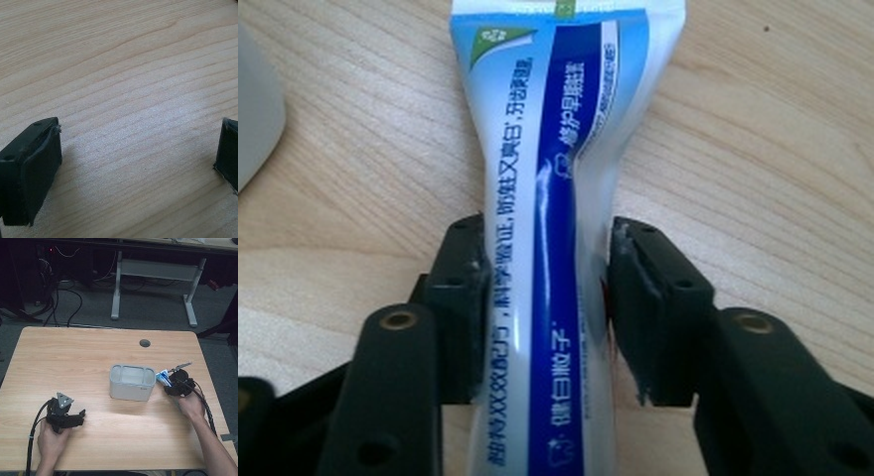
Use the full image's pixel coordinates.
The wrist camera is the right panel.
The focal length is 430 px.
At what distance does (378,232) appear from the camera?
10.9 cm

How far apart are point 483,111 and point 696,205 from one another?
0.069 m

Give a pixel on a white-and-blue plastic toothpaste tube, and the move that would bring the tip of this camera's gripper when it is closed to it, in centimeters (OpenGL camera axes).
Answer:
(563,199), offset (0.3, 1.4, 2.9)

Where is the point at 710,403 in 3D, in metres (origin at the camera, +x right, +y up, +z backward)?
(0.024, -0.026, -0.070)

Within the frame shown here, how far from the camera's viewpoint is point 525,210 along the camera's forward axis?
83 mm

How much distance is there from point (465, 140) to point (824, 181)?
0.108 metres

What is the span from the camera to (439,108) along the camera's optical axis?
11.9 cm

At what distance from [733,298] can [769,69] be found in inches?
2.93

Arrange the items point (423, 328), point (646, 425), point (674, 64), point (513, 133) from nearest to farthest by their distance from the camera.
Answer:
point (423, 328) < point (513, 133) < point (646, 425) < point (674, 64)

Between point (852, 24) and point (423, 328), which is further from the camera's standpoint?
point (852, 24)

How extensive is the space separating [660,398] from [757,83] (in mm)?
108

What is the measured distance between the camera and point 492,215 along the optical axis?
3.33 inches

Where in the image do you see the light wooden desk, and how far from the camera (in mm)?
(791,127), 139 mm

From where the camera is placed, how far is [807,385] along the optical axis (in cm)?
5.9

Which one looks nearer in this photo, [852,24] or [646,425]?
[646,425]

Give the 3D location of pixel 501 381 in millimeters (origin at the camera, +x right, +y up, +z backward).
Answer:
(-10, -25, -75)

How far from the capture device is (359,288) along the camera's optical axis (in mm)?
105

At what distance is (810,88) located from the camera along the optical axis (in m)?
0.144

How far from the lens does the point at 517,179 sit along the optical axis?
84mm
